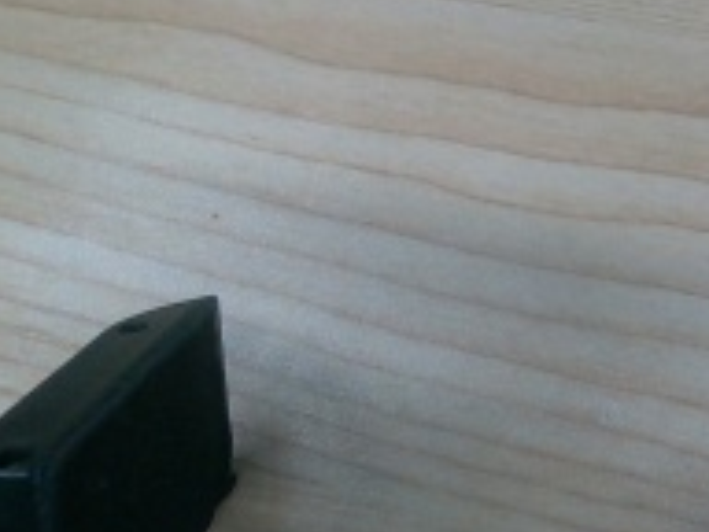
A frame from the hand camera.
Now find how far pixel x=27, y=256 is from pixel x=1, y=278. (Unit: mm) Number only.
Answer: 5
depth from camera for pixel x=548, y=24
(Unit: mm) Number only.
Answer: 135
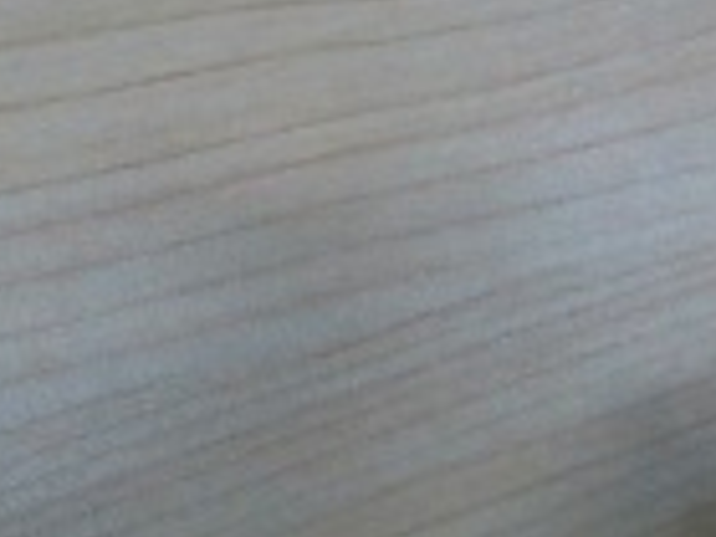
Now find how far pixel x=166, y=33 is from pixel x=135, y=263. (Unit: mm) Number only.
Answer: 30
depth from camera for pixel x=355, y=212
(Unit: mm) Number only.
Answer: 116
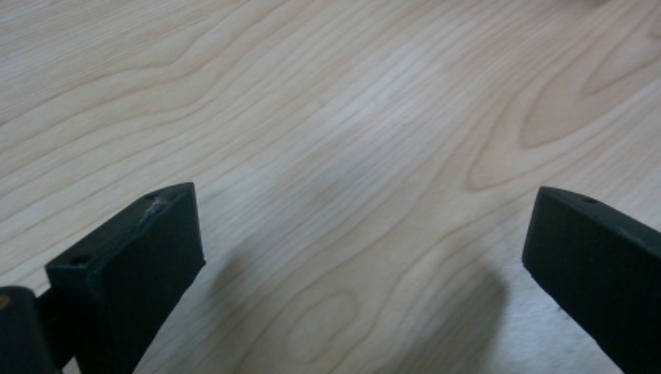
Now find how far pixel x=357, y=116 is from pixel x=496, y=346. (Unit: mm) Number only.
Answer: 88
depth from camera for pixel x=137, y=161
(Unit: mm) Number only.
Answer: 121
